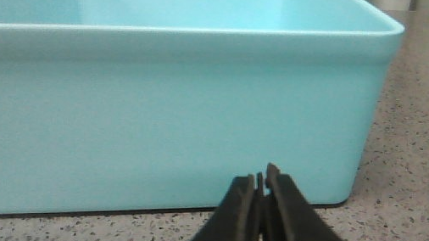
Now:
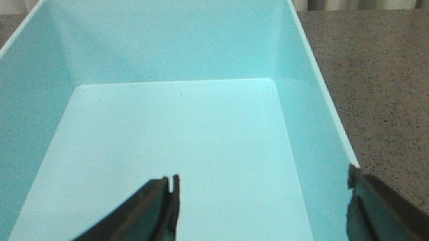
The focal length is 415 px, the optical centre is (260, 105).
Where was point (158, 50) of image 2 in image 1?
[167, 3]
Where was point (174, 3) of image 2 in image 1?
out of view
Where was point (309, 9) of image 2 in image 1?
hidden
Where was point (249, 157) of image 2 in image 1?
hidden
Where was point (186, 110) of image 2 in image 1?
hidden
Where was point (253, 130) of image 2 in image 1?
hidden
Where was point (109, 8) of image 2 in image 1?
out of view
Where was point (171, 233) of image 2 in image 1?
on the gripper
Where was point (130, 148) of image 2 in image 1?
hidden
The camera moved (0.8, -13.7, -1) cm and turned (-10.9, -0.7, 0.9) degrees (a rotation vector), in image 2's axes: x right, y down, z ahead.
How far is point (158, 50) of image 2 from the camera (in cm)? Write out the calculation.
Same point in image 1: (167, 3)
Lens distortion: small
Without the rotation = (167, 3) rotated by (10.9, 0.7, -0.9) degrees = (164, -84)
Disparity in y = -84 − 50 = -134 px
Pixels from centre = -84 − 105 = -189 px
Depth = (focal length × move down − pixels from centre × move ahead) ÷ disparity = (415 × (-13.7) − (-189) × (-1)) ÷ (-134) = (-5685.5 − 189) ÷ (-134) = -5874.5 ÷ (-134) = 43.8 cm
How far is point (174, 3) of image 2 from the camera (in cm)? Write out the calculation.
Same point in image 1: out of view, so can't triangulate
Depth by eye ≈ 41.5 cm
